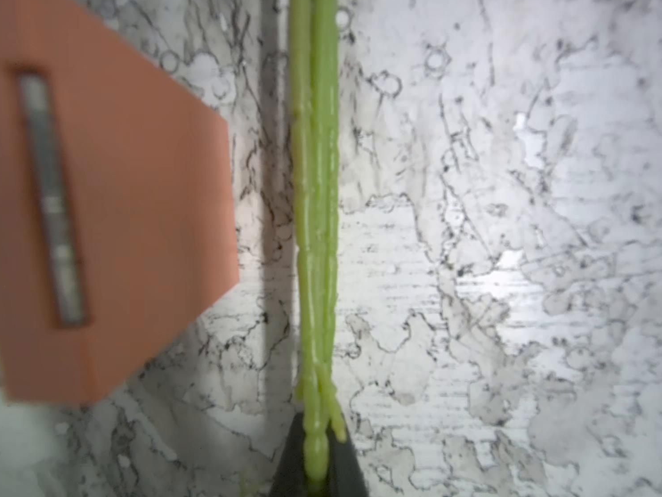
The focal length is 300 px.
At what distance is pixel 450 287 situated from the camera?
78 mm

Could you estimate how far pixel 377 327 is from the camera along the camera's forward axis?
78 mm

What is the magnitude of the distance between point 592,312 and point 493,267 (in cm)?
2.9

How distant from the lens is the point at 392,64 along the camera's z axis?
0.070m

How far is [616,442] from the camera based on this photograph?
8.7 cm

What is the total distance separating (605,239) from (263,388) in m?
0.094

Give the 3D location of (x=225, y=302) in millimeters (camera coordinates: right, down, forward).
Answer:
(-28, 13, 76)

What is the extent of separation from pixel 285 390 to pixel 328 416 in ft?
0.046

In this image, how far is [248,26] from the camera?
6.7 centimetres

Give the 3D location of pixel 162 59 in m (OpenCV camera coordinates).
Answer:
(-0.039, -0.040, 0.067)

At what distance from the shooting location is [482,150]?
0.073 meters

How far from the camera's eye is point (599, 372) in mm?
84

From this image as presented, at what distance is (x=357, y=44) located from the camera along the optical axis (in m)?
0.069

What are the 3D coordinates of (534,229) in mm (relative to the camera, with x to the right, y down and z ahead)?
(49, -4, 77)

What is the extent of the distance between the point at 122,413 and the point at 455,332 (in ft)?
0.309

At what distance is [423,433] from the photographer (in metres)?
0.084

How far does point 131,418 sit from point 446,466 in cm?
9.1

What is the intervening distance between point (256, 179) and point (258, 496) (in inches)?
3.34
